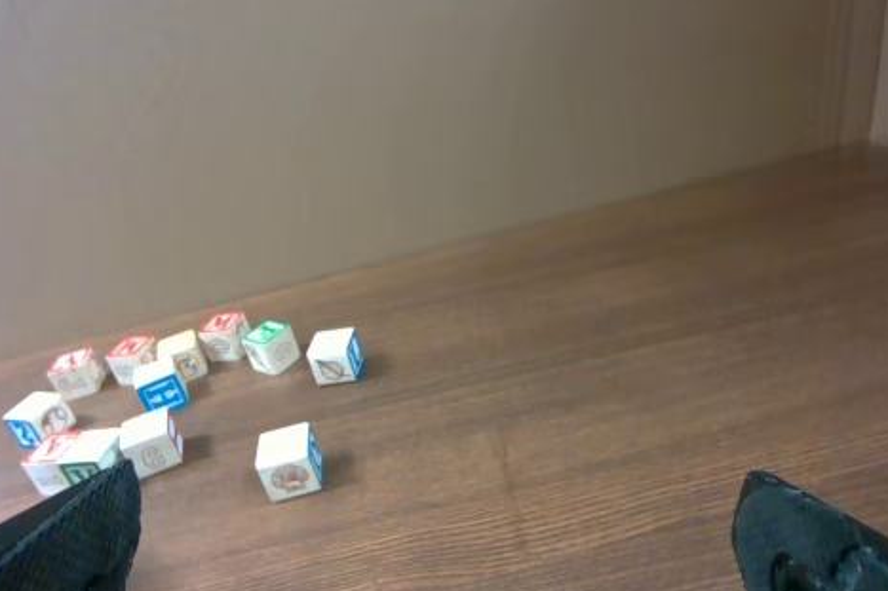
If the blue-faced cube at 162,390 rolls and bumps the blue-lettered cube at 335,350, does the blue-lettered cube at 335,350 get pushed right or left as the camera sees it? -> right
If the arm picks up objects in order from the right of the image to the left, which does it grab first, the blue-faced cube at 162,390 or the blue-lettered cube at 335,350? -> the blue-lettered cube
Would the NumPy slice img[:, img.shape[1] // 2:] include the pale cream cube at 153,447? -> no
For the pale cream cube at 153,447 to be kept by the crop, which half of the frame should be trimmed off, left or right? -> right
